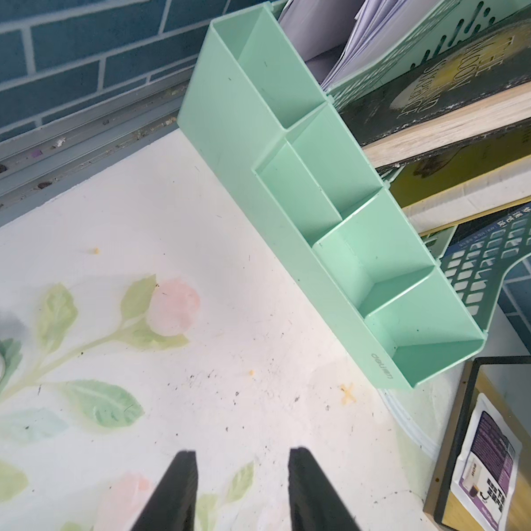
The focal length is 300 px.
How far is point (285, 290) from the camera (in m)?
0.293
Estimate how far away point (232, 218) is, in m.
0.283
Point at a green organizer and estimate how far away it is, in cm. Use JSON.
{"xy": [262, 124], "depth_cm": 21.9}
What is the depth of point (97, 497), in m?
0.191
